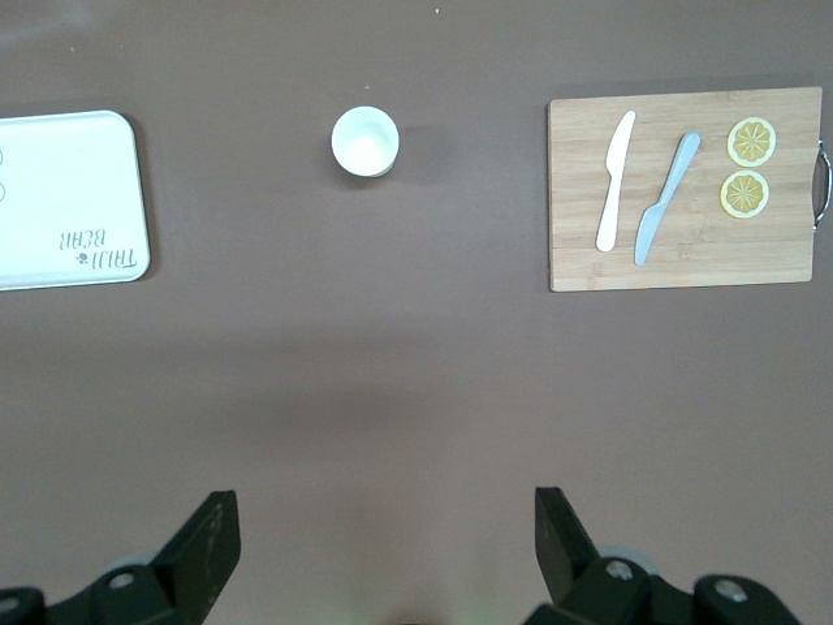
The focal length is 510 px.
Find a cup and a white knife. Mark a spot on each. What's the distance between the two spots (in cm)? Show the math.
Cup: at (366, 136), depth ~ 58.8 cm
White knife: at (605, 237), depth ~ 63.2 cm
Difference in the image plane ~ 31.7 cm
Depth difference = 63.2 - 58.8 = 4.4 cm
Straight-line distance = sqrt(difference in the image plane**2 + depth difference**2) = sqrt(31.7**2 + 4.4**2) = 32.0 cm
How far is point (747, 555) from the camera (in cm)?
68.5
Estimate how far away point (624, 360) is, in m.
0.661
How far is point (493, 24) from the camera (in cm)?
61.9
